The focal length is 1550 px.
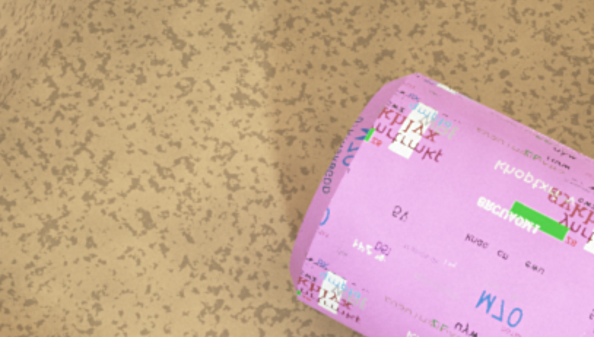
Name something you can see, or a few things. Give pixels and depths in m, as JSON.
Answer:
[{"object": "jar", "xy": [496, 257], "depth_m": 0.434}]

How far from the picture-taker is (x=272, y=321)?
0.498 metres

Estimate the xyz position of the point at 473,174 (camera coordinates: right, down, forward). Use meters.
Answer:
(0.050, 0.002, 0.441)

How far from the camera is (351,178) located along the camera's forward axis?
1.451 feet

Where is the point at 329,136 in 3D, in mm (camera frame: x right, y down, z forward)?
(11, -11, 537)

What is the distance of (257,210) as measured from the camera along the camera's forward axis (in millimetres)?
519

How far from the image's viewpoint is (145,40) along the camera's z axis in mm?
550

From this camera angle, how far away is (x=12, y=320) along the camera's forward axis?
1.608 ft

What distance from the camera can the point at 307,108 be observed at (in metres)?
0.542

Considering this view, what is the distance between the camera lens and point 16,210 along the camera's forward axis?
1.675 ft

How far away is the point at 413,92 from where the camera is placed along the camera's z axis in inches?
18.01
